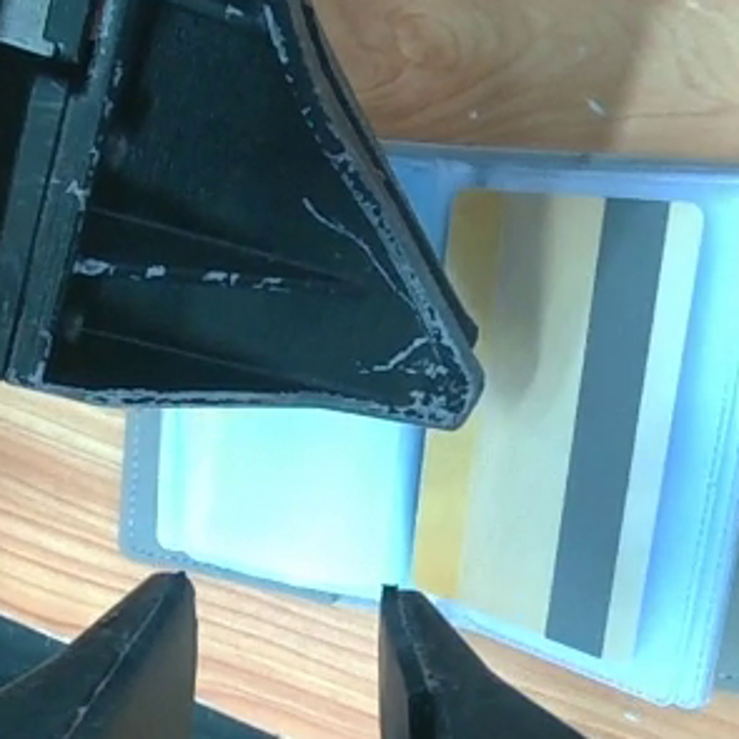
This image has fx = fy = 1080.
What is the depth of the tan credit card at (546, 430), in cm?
21.6
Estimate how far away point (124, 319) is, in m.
0.17
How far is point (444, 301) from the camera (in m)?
0.18
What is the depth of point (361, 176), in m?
0.16
